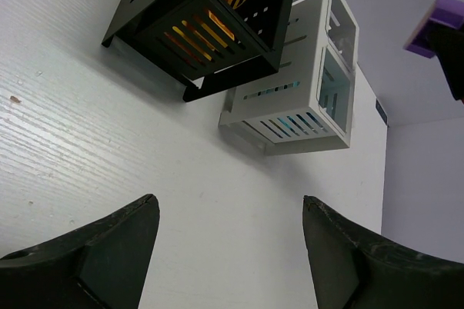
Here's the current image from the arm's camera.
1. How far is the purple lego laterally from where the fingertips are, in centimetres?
Right: 21.2 centimeters
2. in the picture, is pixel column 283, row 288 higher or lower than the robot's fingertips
Lower
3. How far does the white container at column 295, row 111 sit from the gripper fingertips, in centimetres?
Approximately 19.6 centimeters
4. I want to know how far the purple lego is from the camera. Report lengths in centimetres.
Approximately 29.8 centimeters
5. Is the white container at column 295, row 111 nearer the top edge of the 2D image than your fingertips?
Yes
